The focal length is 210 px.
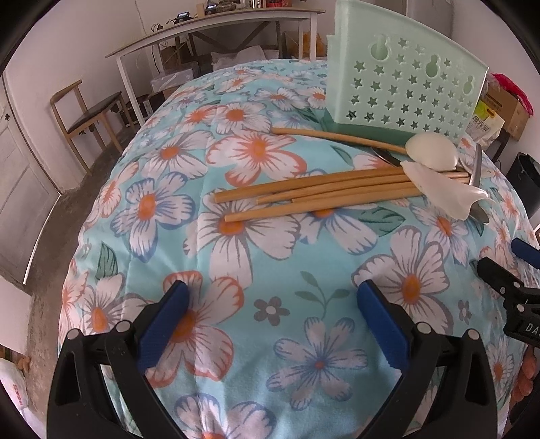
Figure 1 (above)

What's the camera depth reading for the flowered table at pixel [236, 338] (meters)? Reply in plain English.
The depth is 0.089 meters.

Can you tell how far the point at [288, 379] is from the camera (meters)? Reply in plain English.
Somewhere near 0.076 meters.

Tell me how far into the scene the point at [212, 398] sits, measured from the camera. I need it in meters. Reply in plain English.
Around 0.071 meters.

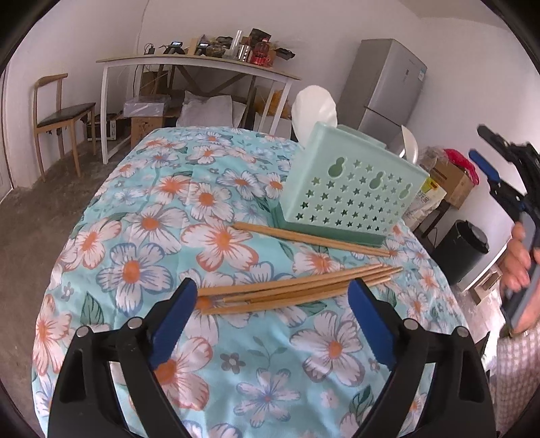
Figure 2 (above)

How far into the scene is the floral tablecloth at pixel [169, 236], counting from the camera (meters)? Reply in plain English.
It's about 0.184 meters away.

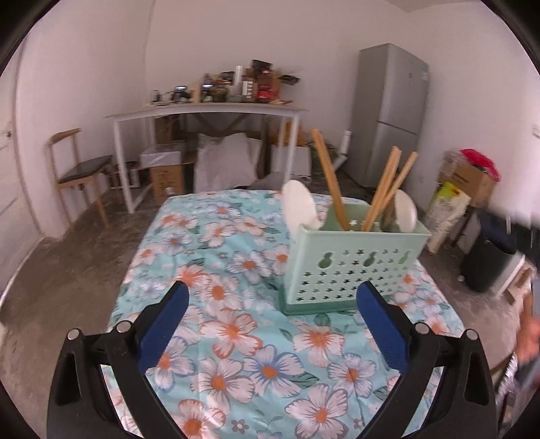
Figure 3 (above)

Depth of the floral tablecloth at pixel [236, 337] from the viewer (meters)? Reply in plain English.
0.225 meters, roughly.

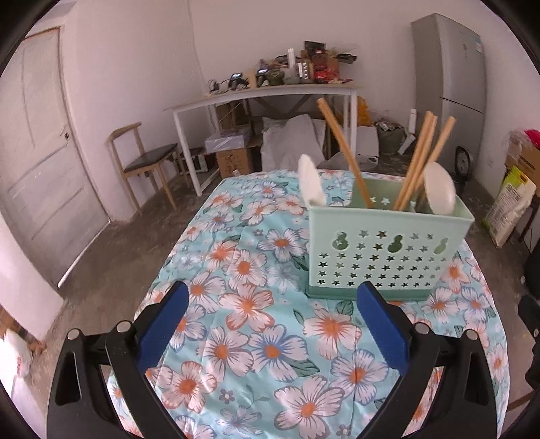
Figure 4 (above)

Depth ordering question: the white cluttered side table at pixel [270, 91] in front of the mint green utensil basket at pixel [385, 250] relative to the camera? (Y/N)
N

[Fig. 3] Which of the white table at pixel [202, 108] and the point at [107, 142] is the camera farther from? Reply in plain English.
The farther one is the point at [107, 142].

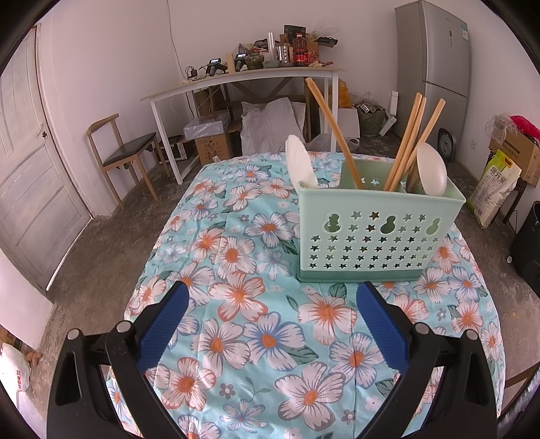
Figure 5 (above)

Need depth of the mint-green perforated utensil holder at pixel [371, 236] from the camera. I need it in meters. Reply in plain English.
I'd estimate 0.198 meters.

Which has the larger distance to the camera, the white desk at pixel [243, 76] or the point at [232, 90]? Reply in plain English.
The point at [232, 90].

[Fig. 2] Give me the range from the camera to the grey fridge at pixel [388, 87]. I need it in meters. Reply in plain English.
Estimated at 1.465 meters.

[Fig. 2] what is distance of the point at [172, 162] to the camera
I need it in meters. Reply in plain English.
0.290 meters from the camera.

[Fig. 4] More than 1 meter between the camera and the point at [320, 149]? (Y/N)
Y

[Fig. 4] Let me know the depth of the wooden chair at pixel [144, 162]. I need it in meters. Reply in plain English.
About 1.262 meters from the camera.

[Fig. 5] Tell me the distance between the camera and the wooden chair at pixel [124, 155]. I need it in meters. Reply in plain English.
About 1.103 meters.

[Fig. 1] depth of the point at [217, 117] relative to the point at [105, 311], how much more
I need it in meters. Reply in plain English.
Depth difference is 0.092 meters.

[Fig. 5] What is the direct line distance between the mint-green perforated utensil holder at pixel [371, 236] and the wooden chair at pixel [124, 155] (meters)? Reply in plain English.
Somewhere around 1.506 meters.

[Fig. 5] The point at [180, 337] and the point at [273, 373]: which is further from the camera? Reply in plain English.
The point at [180, 337] is the farther one.

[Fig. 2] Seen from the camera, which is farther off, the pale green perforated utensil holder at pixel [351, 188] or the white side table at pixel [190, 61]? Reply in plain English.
the white side table

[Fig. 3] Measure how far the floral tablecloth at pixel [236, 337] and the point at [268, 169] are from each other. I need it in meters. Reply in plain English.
1.794 meters or so.

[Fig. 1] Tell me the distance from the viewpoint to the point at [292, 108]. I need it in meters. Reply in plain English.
Looks like 0.206 meters.

